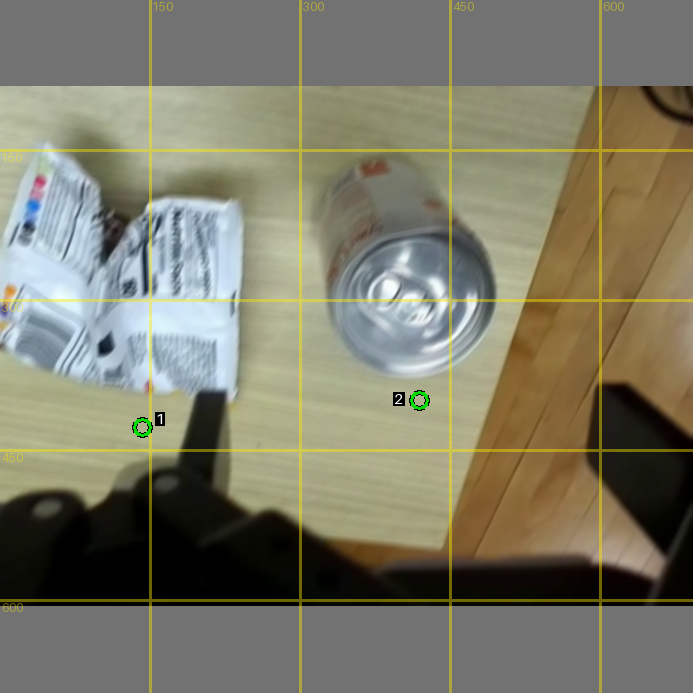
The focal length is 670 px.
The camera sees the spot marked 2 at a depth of 0.370m.
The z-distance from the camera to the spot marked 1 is 0.364m.
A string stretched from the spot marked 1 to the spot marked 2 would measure 0.153m.
